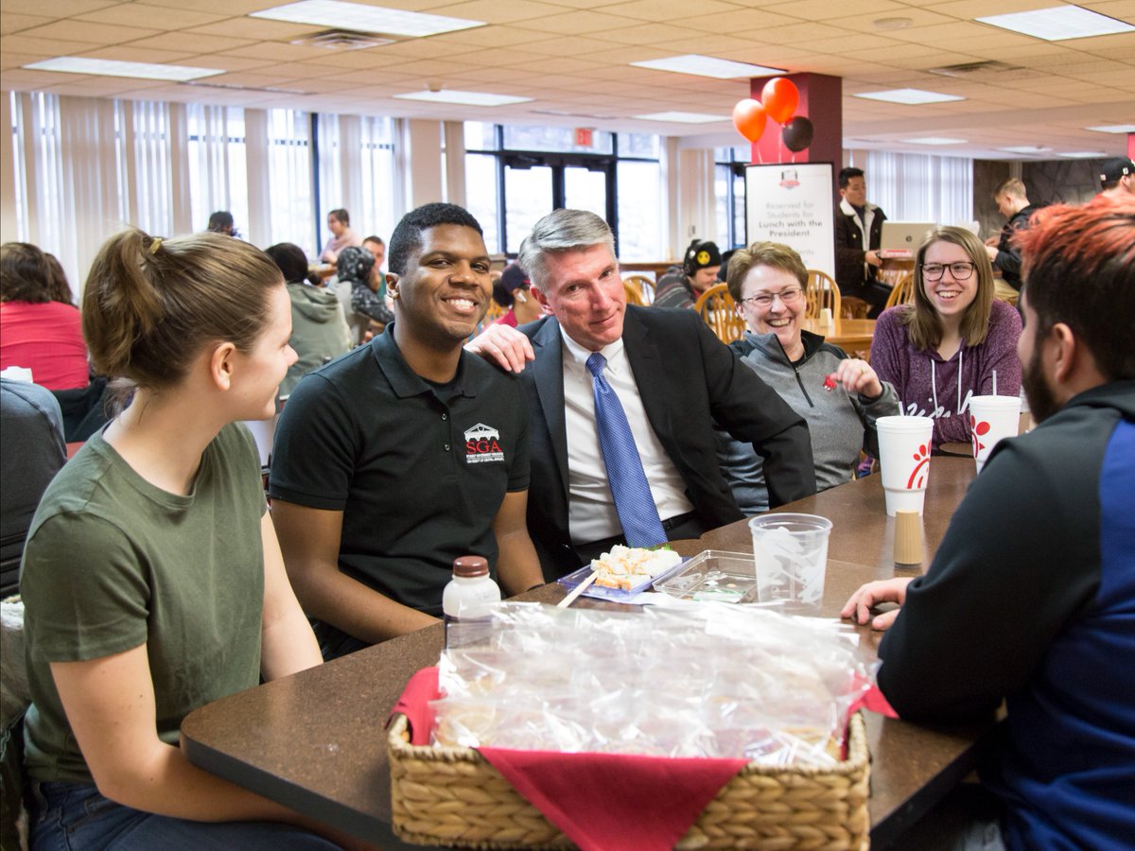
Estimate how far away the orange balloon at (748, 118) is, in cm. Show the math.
Edge pixels: (751, 98), (751, 143)
True size: about 35.5 cm
Size in the image = 143 - 98 = 45 px
Focal length: about 1090 px
Distance from the camera = focal length * true size / size in the image = 1090 * 35.5 / 45 = 859.9 cm
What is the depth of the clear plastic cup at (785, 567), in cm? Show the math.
Edge pixels: (793, 513), (794, 607)
True size: about 13.2 cm
Size in the image = sqrt((794 - 793)^2 + (607 - 513)^2) = 94 px
Distance from the camera = focal length * true size / size in the image = 1090 * 13.2 / 94 = 153.1 cm
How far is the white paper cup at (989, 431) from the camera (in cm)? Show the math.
Edge pixels: (977, 396), (977, 473)
True size: about 15.2 cm
Size in the image = 473 - 396 = 77 px
Distance from the camera = focal length * true size / size in the image = 1090 * 15.2 / 77 = 215.2 cm
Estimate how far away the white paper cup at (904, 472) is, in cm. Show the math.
Edge pixels: (913, 415), (920, 515)
True size: about 18.4 cm
Size in the image = sqrt((920 - 913)^2 + (515 - 415)^2) = 100 px
Distance from the camera = focal length * true size / size in the image = 1090 * 18.4 / 100 = 200.6 cm
